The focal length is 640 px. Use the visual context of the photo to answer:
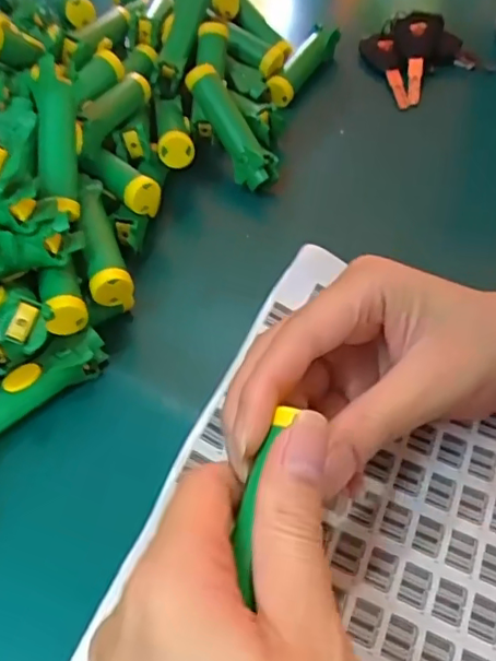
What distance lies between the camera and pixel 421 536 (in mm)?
249

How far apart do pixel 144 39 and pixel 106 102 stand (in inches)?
3.14

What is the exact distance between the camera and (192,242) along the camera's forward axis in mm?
402

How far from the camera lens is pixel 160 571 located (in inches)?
6.11

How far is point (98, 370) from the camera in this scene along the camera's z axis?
304 millimetres

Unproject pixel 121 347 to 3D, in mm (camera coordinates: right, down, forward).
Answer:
(-64, 9, 321)

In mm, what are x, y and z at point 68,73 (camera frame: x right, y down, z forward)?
(-90, -129, 315)

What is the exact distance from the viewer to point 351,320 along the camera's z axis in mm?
222

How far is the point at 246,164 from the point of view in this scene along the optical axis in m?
0.362

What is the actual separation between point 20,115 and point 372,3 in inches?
17.11

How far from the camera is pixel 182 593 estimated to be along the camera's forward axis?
5.89 inches

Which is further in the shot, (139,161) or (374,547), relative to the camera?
(139,161)

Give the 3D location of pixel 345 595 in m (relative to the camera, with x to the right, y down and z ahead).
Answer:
(0.035, 0.095, 0.233)

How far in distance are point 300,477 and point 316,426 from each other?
0.016 meters

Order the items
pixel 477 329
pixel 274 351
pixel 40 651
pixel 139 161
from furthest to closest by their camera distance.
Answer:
pixel 139 161 → pixel 40 651 → pixel 477 329 → pixel 274 351

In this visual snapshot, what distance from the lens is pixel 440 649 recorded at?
22.5cm

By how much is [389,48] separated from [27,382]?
340 mm

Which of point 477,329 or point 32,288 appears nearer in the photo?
point 477,329

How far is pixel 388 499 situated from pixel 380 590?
3.5cm

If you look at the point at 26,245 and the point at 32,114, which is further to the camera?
the point at 32,114

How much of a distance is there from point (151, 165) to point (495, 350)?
0.735 feet

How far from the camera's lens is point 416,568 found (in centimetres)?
24.1

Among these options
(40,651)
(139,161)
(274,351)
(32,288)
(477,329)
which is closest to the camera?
(274,351)
